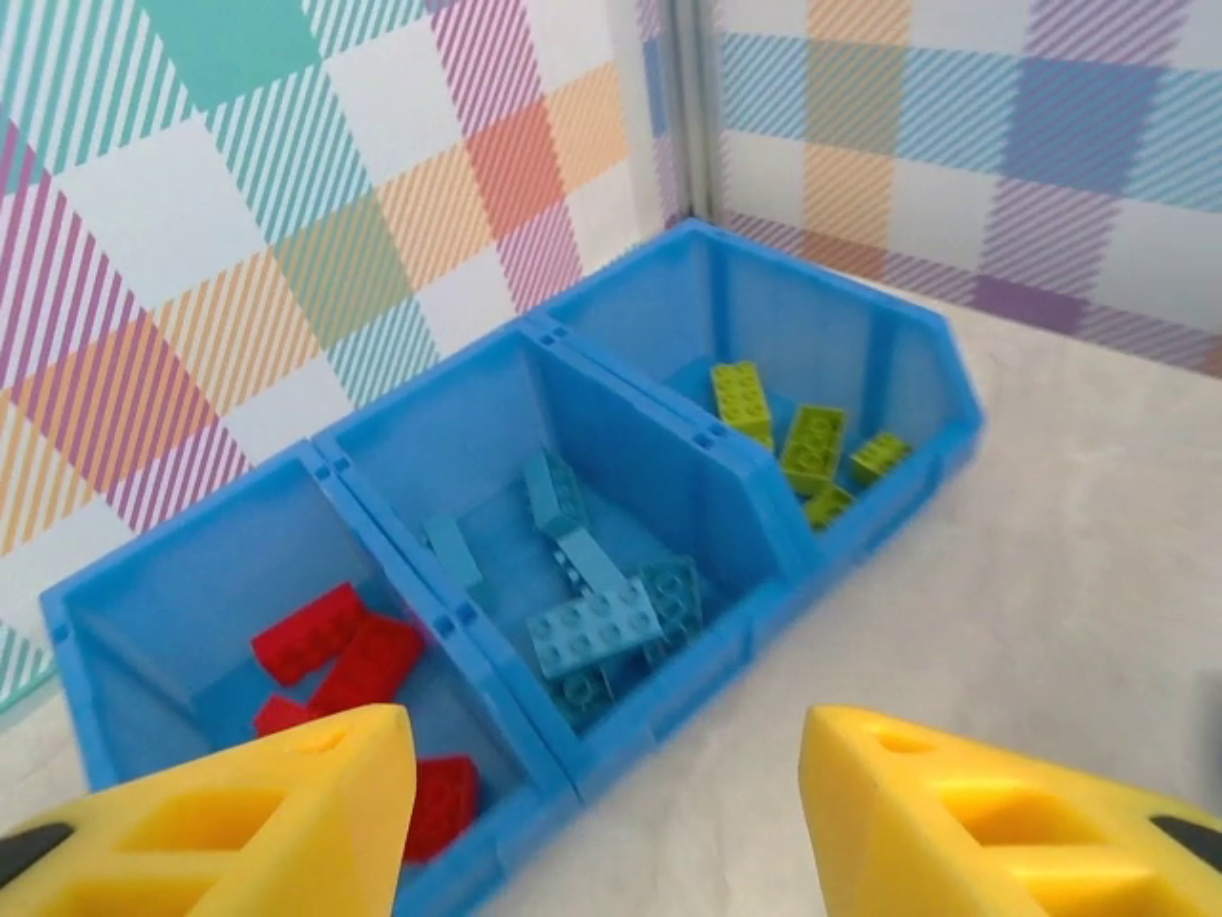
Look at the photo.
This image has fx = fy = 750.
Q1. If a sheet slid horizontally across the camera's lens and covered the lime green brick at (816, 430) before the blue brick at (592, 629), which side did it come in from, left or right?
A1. Right

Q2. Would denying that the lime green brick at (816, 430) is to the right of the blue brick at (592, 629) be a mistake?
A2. Yes

